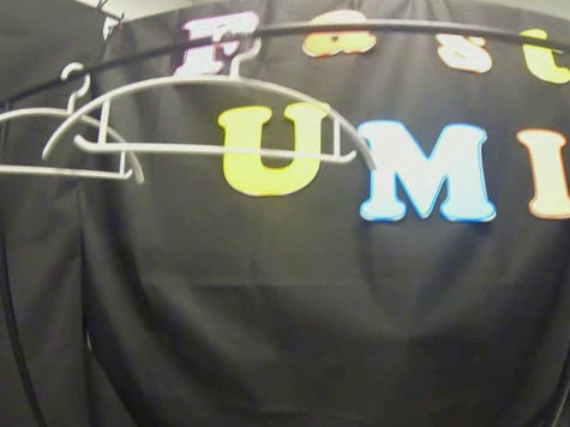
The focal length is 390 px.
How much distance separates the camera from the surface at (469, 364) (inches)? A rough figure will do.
31

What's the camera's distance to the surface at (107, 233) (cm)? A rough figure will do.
102

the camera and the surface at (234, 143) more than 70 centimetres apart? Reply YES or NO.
YES

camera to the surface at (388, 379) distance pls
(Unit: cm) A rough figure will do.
79

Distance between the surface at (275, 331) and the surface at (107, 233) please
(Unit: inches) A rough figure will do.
22

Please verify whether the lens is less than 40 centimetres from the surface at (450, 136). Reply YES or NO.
NO

